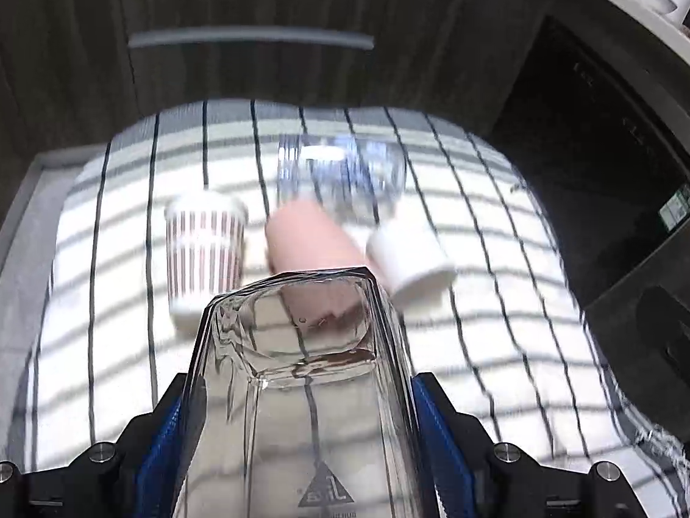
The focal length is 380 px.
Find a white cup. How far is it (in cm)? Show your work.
Pixel: (204, 223)
Edge pixels: (166, 259), (242, 256)
Size in pixels = √((242 − 166)² + (259 − 256)²) = 76 px
Physical size ≈ 6.0 cm
Distance from the camera = focal length × physical size ÷ size in pixels = 380 × 6.0 ÷ 76 = 30.0 cm
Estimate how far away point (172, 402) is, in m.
0.092
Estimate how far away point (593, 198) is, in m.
0.592
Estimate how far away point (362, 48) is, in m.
0.767
